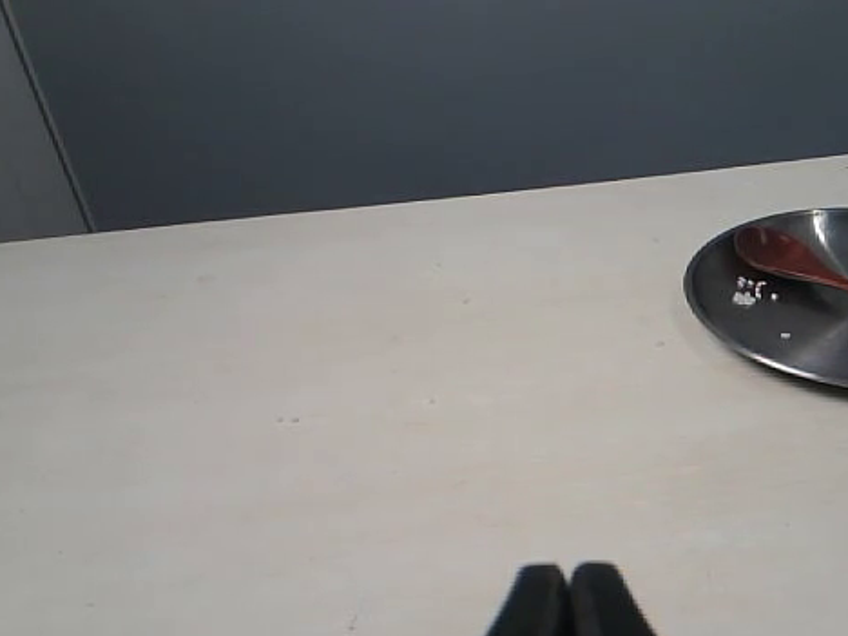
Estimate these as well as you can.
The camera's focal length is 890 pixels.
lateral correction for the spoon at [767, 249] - right
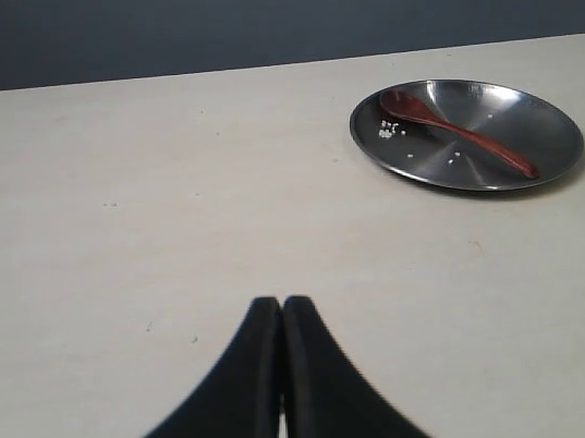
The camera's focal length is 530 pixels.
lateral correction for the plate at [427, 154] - right
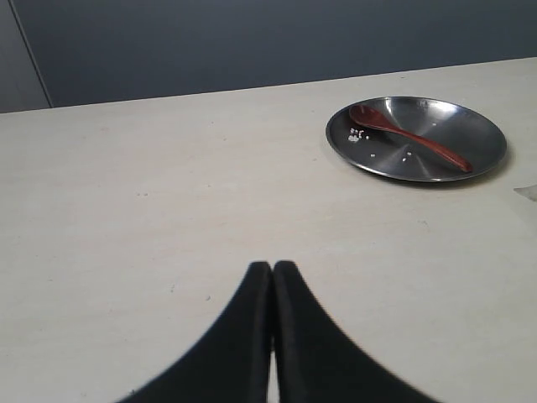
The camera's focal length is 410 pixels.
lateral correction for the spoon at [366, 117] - right
